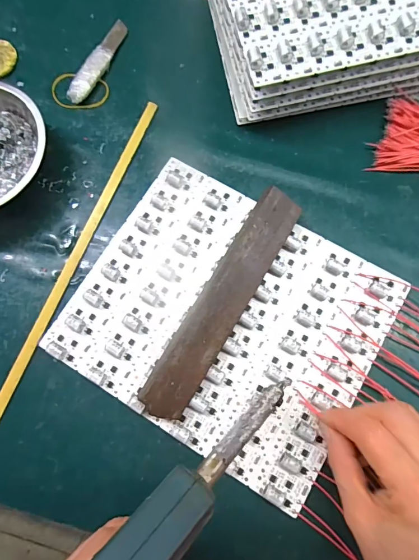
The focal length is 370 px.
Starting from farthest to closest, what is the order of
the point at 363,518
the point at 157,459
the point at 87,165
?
the point at 87,165
the point at 157,459
the point at 363,518

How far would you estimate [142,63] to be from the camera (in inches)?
14.68

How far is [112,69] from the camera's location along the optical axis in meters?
0.371

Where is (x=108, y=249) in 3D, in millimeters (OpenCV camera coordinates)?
(-89, -26, 323)

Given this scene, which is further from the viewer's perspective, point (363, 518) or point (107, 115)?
point (107, 115)

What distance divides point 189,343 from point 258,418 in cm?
7.7

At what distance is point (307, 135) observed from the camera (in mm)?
351

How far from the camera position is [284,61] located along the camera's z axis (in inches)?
11.86

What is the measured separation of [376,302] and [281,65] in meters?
0.210

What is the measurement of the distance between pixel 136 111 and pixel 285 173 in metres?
0.157

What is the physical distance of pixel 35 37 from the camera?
0.386 metres

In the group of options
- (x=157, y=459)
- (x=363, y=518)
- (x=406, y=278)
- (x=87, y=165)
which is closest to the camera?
(x=363, y=518)

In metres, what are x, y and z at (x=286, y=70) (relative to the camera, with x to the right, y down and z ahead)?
(0.063, -0.171, 0.300)

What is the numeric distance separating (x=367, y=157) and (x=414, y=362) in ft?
0.610

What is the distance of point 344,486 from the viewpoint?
0.783 ft

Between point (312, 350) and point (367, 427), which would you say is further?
point (312, 350)

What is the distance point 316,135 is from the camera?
0.351 metres

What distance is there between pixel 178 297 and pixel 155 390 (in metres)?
0.081

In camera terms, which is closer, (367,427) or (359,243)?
(367,427)

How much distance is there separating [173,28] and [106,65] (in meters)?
0.080

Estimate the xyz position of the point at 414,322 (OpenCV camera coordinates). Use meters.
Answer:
(0.169, 0.035, 0.304)

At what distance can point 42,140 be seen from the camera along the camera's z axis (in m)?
0.315

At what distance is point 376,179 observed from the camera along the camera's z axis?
0.334 m
